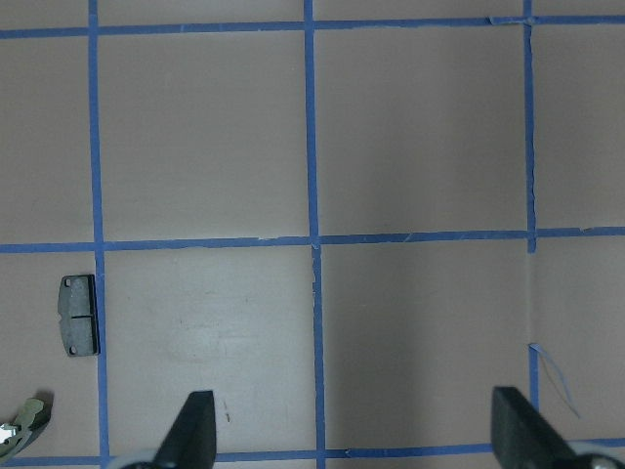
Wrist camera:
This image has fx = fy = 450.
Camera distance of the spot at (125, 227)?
504 millimetres

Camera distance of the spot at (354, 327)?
507 millimetres

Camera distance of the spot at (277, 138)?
505 millimetres

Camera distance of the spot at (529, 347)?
508 millimetres

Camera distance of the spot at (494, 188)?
507 millimetres

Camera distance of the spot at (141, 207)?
504 millimetres

